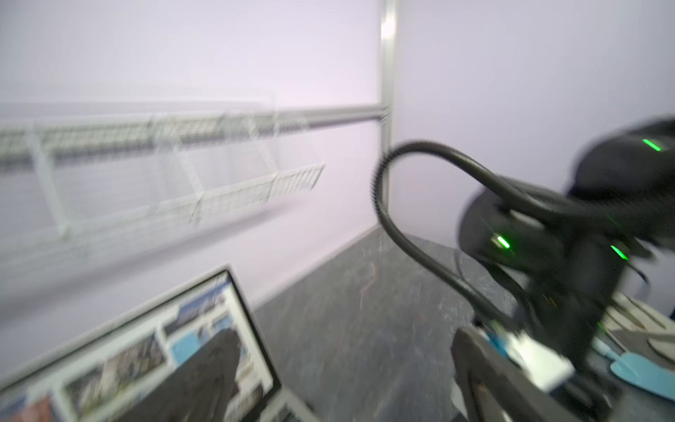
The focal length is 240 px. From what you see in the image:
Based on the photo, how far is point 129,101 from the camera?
34.9 centimetres

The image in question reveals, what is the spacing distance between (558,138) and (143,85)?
0.82m

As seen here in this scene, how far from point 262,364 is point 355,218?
53.6 cm

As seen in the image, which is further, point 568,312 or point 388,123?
point 388,123

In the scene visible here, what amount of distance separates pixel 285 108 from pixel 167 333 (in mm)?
444

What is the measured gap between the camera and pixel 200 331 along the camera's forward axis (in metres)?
0.32

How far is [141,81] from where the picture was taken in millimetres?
355

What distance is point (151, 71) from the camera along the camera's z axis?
1.184 ft

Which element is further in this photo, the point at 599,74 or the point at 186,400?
the point at 599,74

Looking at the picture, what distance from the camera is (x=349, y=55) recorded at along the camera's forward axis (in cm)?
66.6

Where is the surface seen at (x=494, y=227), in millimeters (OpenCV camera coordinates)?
(118, 14, 182)

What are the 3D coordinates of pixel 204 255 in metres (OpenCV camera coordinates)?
(-0.279, 0.092, 0.486)

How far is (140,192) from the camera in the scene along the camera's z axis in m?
0.38

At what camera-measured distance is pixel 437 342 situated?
1.436 ft

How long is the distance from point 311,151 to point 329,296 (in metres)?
0.35

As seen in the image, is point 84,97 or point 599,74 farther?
point 599,74

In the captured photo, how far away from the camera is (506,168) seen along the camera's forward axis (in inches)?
24.89

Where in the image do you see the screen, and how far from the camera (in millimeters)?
(139,350), 273 millimeters
